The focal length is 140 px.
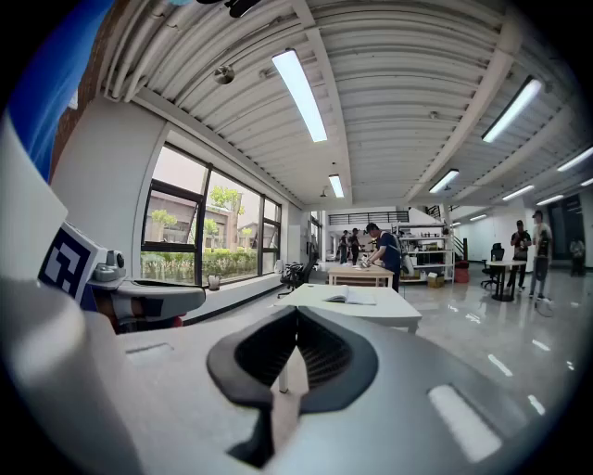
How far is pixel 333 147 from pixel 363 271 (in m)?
2.13

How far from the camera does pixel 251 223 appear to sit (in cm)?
327.0

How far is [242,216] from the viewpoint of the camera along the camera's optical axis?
9.817 ft

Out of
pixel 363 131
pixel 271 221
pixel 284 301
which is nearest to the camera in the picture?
pixel 284 301

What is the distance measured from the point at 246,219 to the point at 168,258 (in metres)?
1.86

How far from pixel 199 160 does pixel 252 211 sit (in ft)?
5.43

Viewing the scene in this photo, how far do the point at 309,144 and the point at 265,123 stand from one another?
2.638ft

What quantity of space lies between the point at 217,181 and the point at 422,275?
5786 millimetres

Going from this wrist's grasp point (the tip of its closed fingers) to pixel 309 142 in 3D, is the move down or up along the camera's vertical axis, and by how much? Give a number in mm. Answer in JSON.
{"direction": "up", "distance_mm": 1606}

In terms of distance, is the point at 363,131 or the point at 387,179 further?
the point at 387,179

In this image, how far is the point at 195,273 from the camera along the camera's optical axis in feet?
6.21

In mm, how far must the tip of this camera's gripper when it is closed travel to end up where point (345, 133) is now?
2226

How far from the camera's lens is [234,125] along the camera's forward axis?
1.62m

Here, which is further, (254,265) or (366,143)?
(254,265)

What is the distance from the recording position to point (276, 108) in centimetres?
138.5

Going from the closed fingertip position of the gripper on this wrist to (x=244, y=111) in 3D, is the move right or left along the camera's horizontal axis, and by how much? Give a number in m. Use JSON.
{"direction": "left", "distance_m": 0.685}

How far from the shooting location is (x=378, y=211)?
16.368 ft

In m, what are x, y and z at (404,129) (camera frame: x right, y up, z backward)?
(1.588, 1.583, -1.453)

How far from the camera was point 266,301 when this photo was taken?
9.473 ft

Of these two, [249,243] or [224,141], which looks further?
[249,243]

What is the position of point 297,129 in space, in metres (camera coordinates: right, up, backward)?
(0.010, 1.581, -1.771)

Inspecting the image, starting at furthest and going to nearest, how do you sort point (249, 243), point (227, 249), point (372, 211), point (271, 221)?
point (372, 211) → point (271, 221) → point (249, 243) → point (227, 249)

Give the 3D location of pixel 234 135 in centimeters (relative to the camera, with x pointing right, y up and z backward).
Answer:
(-99.1, 159.6, -183.0)

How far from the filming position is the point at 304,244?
14.411 feet

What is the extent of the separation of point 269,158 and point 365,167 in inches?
79.31

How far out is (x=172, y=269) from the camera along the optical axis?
158.8 centimetres

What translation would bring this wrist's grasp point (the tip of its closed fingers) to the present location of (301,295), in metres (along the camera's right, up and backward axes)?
(0.039, -0.377, -0.861)
